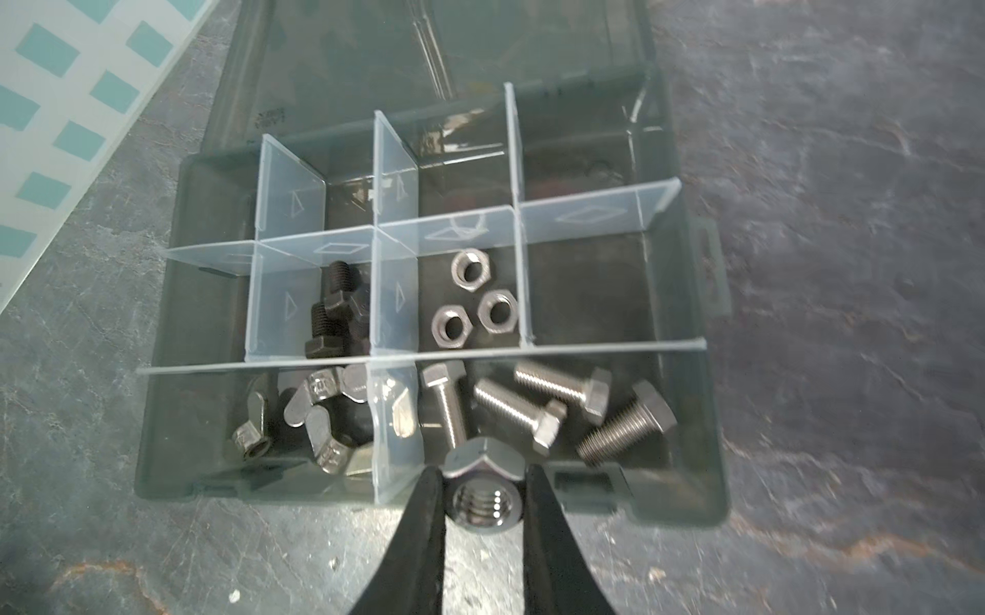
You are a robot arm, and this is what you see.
<question>Tell me if the larger nut near [484, 468] would slide into a 3 centimetres opening without touching the sides.</question>
<answer>yes</answer>
<question>Which is closer to where the photo was taken from, the silver nut near [467, 257] or the larger nut near [484, 468]?</question>
<answer>the larger nut</answer>
